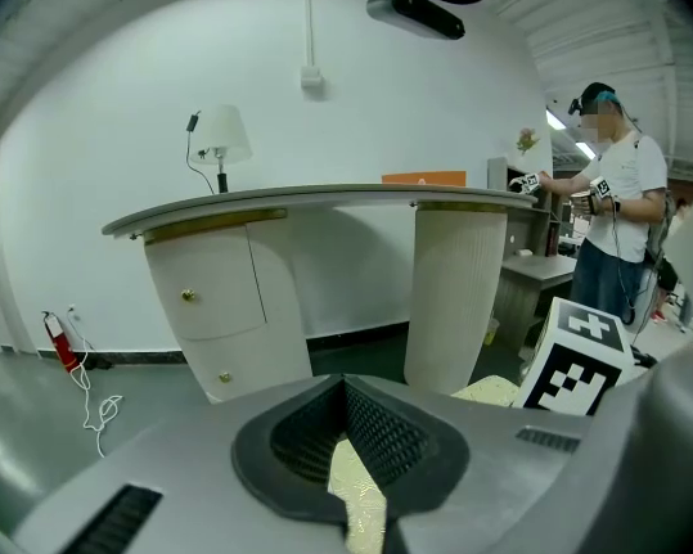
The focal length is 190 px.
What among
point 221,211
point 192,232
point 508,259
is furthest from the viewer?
point 508,259

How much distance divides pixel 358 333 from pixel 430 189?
0.861m

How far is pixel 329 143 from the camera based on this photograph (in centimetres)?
75.6

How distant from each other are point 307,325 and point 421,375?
59.3 cm

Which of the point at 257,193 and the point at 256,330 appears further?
the point at 256,330

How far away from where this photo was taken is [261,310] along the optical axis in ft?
1.366

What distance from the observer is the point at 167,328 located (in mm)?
830

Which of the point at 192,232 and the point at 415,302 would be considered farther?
the point at 415,302

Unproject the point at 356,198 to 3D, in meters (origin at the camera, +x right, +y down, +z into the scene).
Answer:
(0.019, -0.143, 0.340)

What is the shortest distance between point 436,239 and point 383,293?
0.558 m

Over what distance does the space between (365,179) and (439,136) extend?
48.3 cm

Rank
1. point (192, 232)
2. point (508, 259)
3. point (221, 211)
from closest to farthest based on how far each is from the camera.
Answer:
point (221, 211), point (192, 232), point (508, 259)

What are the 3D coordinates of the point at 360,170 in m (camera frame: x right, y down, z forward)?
(0.065, -0.485, 0.819)

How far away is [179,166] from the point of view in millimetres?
624

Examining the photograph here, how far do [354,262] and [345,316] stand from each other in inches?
11.62

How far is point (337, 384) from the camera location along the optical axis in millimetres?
97

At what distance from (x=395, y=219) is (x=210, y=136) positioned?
0.820m

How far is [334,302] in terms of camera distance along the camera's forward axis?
0.978 metres

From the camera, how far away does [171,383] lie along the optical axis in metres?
0.740

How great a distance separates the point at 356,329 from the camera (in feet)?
3.460

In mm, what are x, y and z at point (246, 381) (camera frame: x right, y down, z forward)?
(-253, 263, 421)

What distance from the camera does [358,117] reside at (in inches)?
29.17

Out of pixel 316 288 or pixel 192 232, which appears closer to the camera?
pixel 192 232
